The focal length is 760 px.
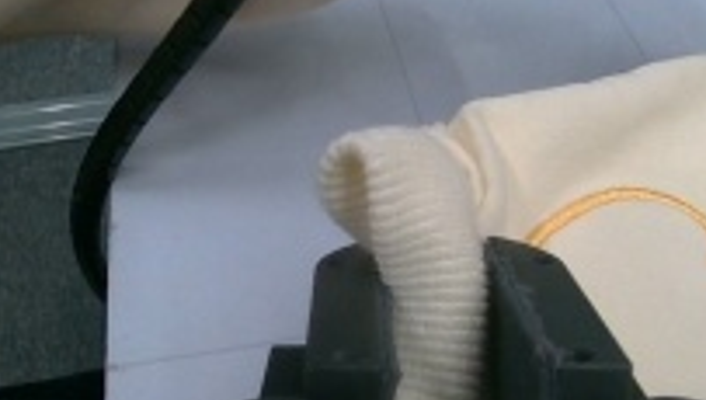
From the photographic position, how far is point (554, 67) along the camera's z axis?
0.940 ft

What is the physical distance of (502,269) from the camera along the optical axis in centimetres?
9.5

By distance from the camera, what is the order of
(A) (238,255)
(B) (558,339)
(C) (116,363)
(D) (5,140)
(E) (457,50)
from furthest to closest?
(D) (5,140), (E) (457,50), (A) (238,255), (C) (116,363), (B) (558,339)

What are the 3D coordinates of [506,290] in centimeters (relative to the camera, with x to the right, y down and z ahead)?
(1.8, 1.1, 9.0)

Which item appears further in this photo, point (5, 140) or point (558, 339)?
point (5, 140)

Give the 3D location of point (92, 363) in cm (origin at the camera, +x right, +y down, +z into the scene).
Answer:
(-31.9, 20.1, 91.7)

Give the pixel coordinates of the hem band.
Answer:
[419,366]

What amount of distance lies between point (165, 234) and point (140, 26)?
74 mm

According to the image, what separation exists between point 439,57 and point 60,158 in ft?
3.151

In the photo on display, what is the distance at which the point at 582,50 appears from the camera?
0.294m

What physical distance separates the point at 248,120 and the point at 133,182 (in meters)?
0.045

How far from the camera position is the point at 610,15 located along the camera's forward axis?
1.008 ft

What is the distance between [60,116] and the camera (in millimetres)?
1170

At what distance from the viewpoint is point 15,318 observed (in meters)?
0.958

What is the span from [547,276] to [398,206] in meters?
0.021

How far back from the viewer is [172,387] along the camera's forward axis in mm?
201

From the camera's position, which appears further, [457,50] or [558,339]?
[457,50]

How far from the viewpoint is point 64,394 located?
0.343m
